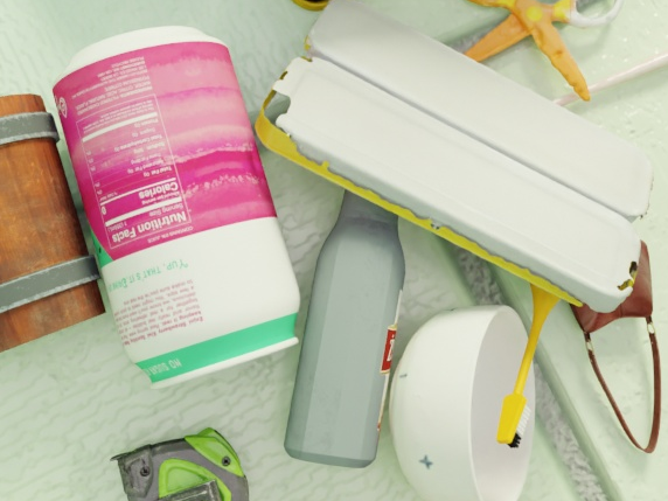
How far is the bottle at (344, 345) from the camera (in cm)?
55.5
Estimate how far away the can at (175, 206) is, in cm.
53.4
